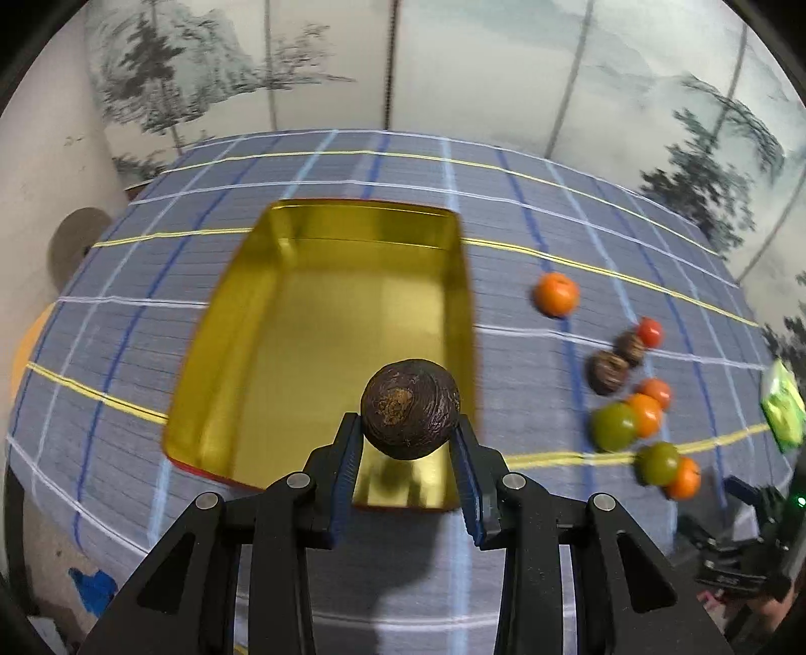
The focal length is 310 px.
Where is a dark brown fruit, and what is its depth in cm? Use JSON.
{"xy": [608, 369], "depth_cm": 21.2}
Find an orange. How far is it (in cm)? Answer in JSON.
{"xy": [555, 294], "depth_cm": 24.4}
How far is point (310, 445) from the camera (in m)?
0.186
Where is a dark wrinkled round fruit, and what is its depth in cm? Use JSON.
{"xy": [409, 401], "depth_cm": 11.0}
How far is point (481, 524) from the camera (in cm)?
6.6
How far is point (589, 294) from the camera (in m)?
0.287
